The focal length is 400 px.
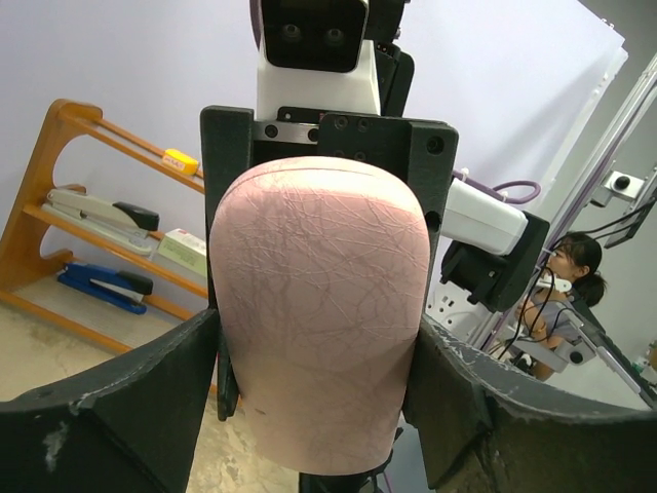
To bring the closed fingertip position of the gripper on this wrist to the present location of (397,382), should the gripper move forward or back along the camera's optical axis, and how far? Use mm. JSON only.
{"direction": "back", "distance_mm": 20}

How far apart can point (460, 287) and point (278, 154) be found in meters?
0.377

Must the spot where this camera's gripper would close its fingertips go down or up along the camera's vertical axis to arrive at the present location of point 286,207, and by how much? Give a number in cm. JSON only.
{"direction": "up", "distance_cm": 3.5}

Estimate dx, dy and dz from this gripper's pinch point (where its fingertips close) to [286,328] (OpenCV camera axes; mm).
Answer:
(-5, -4, -39)

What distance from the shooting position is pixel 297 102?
0.183 meters

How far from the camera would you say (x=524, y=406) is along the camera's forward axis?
0.069m

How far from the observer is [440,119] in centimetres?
75.3

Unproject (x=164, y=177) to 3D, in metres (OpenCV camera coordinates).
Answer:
(-0.305, -0.131, 0.718)

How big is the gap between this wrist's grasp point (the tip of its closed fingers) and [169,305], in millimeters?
662

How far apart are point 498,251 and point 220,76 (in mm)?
543

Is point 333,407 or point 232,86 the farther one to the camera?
point 232,86

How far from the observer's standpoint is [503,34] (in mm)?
725

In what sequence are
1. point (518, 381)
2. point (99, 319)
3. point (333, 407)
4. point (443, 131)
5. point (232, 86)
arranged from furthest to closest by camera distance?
point (232, 86) > point (99, 319) > point (443, 131) > point (333, 407) > point (518, 381)

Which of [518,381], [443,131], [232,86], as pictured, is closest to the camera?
[518,381]

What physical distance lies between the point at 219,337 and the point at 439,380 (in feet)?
0.253

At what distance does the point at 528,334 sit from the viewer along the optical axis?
0.790 metres

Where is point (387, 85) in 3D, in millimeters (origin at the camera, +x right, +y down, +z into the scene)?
(33, -102, 247)

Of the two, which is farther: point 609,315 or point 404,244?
point 609,315

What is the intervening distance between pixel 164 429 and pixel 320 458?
7.9cm

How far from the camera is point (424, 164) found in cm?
16.9

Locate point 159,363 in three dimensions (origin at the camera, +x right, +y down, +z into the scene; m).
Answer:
(-0.040, 0.026, 0.092)

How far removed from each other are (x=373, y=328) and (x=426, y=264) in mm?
23

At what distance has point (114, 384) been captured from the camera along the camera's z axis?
0.253 ft

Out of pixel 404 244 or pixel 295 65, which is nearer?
pixel 404 244

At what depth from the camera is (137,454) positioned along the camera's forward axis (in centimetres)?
8.1

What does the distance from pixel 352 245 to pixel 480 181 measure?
767 mm

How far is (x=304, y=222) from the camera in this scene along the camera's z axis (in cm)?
9.4
